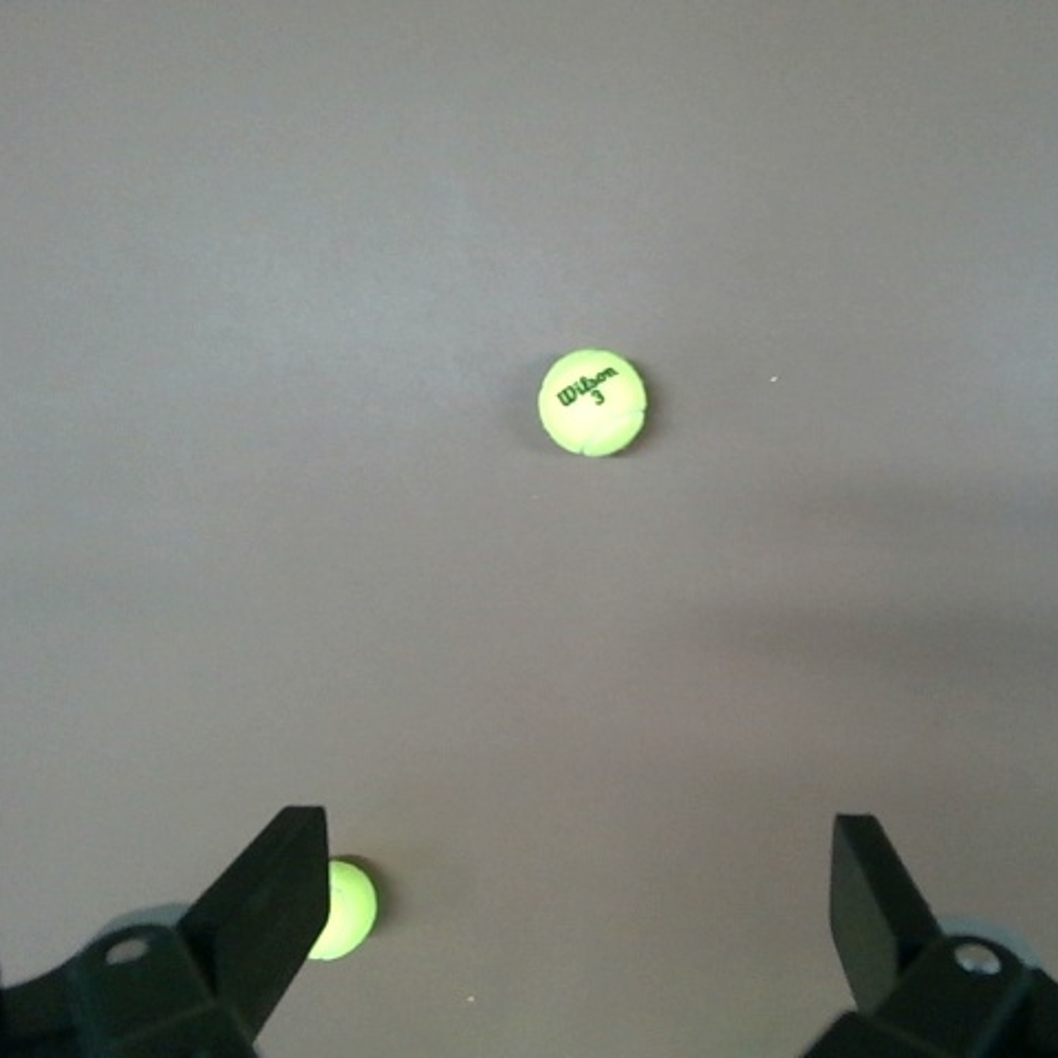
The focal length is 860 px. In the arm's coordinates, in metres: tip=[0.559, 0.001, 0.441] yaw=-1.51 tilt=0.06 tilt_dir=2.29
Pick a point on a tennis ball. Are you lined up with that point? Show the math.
Tennis ball: at (591, 395)
Spot straight below the gripper: (650, 548)
Offset right in the image ≈ -0.033 m
Offset up in the image ≈ 0.104 m
Image right, in the arm's axes = (cos(yaw), sin(yaw)) = (cos(-1.51), sin(-1.51)) = (0.061, -0.998)
Image up, in the arm's axes = (-sin(yaw), cos(yaw)) = (0.998, 0.061)
Move = offset right · image right + offset up · image up = -0.033 · (0.061, -0.998) + 0.104 · (0.998, 0.061) = (0.102, 0.039) m
New position = tip + move = (0.559, 0.001) + (0.102, 0.039) = (0.661, 0.040) m
Distance to move = √(0.102² + 0.039²) = 0.109 m
Lined up (within 0.02 m)? 0.109 ≥ 0.02, so no
